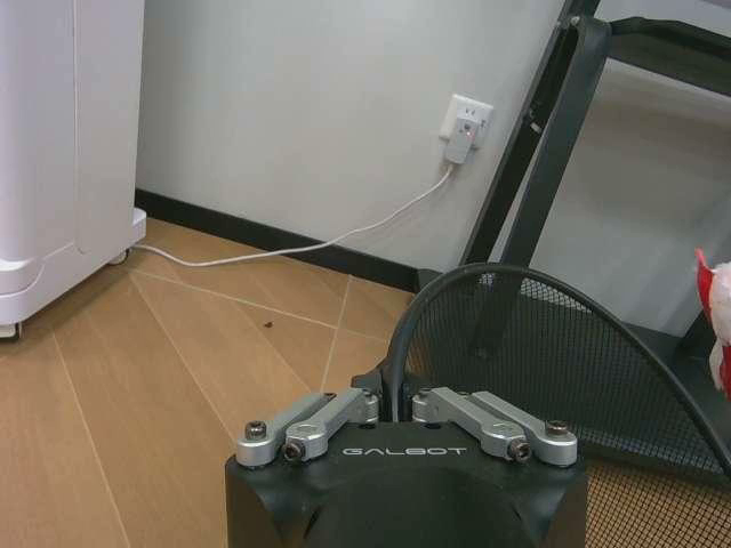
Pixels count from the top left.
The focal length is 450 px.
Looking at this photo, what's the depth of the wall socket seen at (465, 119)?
Around 86.8 centimeters.
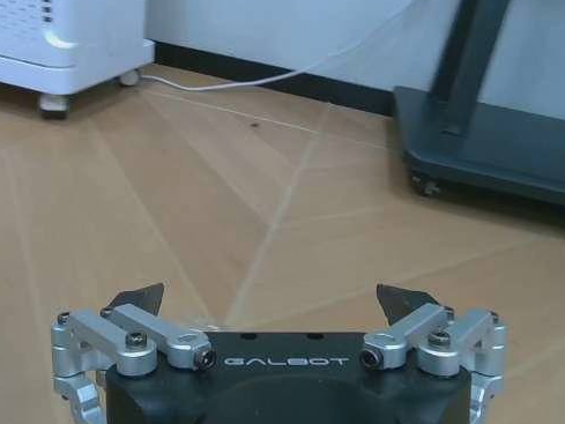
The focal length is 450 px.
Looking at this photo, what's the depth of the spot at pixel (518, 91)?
Around 104.5 centimeters.
